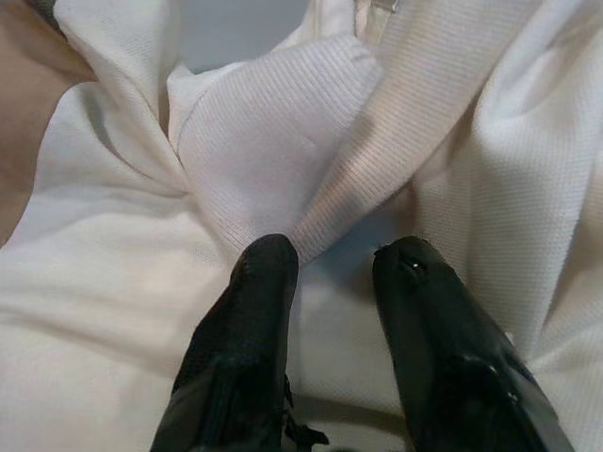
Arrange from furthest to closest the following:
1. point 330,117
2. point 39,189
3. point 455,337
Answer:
1. point 39,189
2. point 330,117
3. point 455,337

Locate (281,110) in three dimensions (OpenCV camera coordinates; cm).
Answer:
(-0.5, -2.6, 8.8)

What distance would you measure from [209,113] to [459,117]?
0.195 ft

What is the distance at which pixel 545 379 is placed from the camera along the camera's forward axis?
0.264ft

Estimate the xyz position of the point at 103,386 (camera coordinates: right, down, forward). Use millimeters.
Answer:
(-50, 40, 95)

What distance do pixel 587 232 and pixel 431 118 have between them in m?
0.039

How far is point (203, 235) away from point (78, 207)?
0.147 ft

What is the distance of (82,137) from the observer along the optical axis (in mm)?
122

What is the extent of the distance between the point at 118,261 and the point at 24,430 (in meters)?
0.046

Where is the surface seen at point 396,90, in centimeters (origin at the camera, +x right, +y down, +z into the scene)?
(1.9, -2.9, 8.2)

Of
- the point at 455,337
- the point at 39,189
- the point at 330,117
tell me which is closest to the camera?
the point at 455,337

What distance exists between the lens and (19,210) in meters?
0.123

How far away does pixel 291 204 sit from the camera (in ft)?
0.336

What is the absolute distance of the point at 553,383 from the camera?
79 millimetres

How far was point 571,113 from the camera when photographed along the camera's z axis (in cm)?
7.1

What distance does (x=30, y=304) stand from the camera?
104mm

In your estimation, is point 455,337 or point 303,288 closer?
point 455,337

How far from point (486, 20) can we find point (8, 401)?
0.137m

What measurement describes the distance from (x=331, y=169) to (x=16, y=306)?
0.304 ft

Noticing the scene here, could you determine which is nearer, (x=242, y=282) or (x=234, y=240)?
(x=242, y=282)

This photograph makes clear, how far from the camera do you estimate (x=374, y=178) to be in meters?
0.087

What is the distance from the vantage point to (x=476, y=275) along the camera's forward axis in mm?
87
